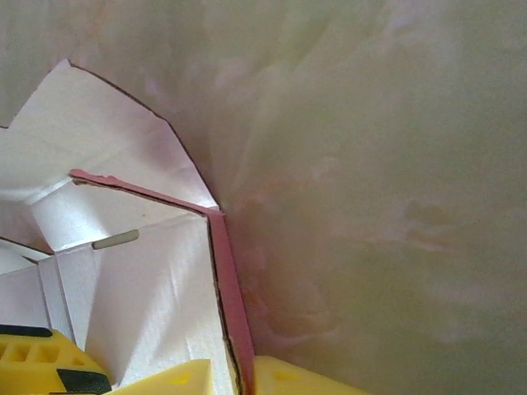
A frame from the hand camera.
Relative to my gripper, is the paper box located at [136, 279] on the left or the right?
left
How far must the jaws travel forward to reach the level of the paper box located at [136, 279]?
54 millimetres
